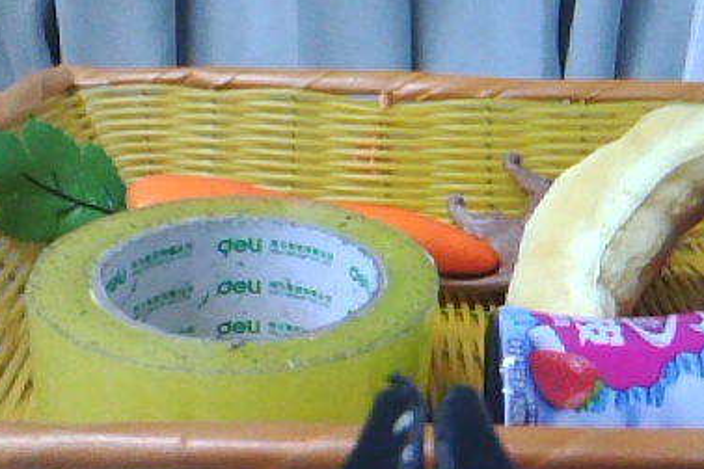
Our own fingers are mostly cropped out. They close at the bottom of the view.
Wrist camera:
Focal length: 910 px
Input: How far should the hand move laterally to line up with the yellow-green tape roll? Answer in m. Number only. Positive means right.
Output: -0.070
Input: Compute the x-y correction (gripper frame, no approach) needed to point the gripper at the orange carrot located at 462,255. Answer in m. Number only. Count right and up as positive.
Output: 0.017, -0.071
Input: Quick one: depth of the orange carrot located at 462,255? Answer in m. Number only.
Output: 0.350
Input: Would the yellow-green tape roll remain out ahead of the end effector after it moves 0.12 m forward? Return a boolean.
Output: True
